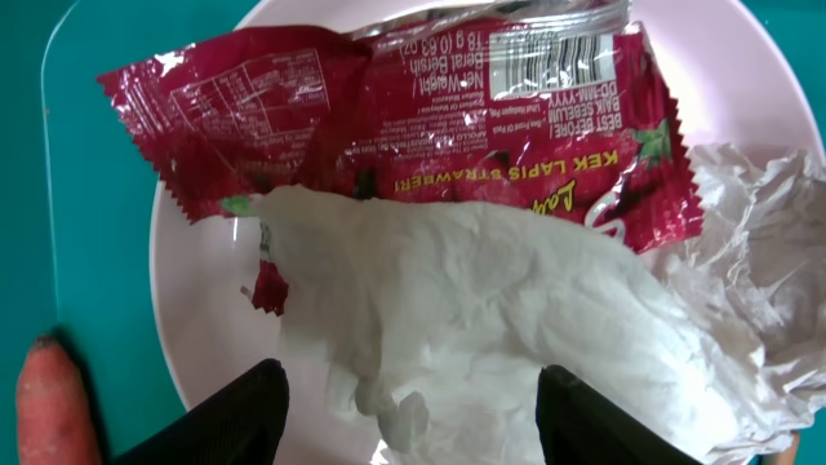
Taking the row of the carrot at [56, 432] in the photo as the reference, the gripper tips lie above it.
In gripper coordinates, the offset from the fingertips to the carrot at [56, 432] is 4.0 in to the left, 1.2 in down and 0.4 in forward.
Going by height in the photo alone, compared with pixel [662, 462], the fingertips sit higher.
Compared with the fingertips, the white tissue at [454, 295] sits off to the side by 0.4 in to the right.
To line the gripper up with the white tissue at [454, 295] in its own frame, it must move 0.9 in up.
